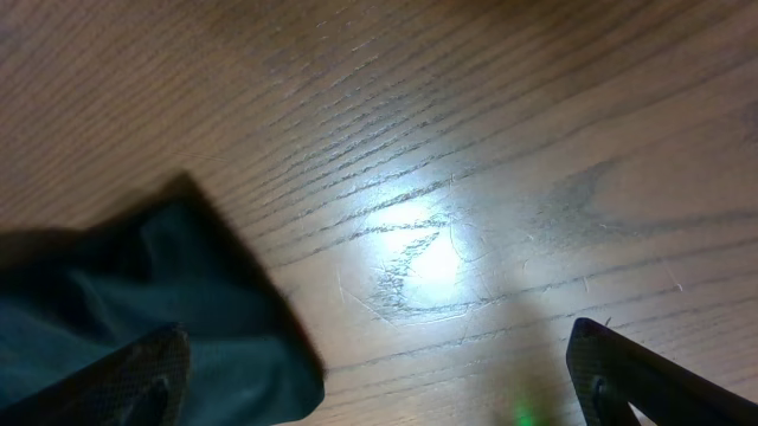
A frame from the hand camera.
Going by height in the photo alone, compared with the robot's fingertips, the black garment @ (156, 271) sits higher.
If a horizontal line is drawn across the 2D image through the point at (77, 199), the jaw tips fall below it.
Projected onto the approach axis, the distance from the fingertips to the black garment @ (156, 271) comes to 3.7 inches.
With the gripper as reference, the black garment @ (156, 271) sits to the left.
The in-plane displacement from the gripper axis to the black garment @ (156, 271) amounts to 4.5 inches to the left and 1.6 inches down.
